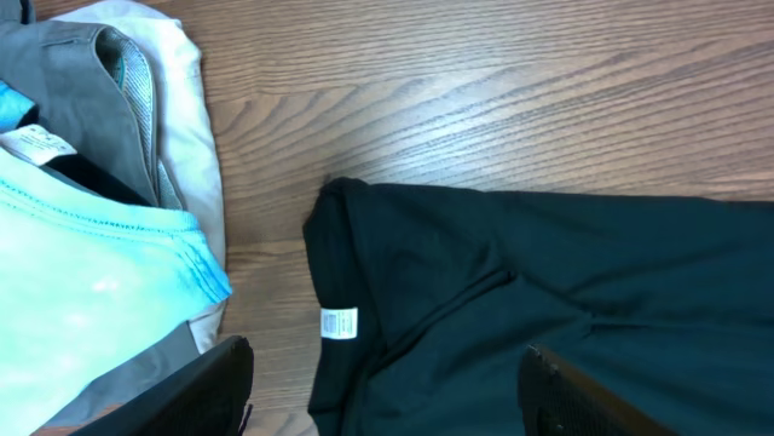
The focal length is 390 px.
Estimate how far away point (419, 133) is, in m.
0.339
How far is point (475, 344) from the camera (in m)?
0.354
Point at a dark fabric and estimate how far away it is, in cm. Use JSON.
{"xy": [624, 280], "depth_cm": 35.3}
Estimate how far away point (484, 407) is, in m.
0.359
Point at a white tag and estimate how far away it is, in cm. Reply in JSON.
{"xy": [336, 320], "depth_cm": 34.5}
